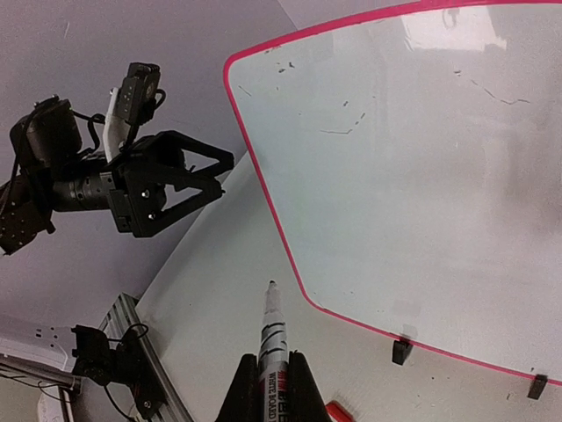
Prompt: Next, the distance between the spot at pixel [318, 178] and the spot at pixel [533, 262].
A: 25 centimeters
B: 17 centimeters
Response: B

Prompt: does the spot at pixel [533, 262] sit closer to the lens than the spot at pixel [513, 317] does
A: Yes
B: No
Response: A

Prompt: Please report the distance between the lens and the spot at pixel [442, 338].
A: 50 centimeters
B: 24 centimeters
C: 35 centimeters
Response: B

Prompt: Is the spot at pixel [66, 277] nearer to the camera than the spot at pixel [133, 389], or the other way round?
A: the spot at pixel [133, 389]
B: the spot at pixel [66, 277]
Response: A

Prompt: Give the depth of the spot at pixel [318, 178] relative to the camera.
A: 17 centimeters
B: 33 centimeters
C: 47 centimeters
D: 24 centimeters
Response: D

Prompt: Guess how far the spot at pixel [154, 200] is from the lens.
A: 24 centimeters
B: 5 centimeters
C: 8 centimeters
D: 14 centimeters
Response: A

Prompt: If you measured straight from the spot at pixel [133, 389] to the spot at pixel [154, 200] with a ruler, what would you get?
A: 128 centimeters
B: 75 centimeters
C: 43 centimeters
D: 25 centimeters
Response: C

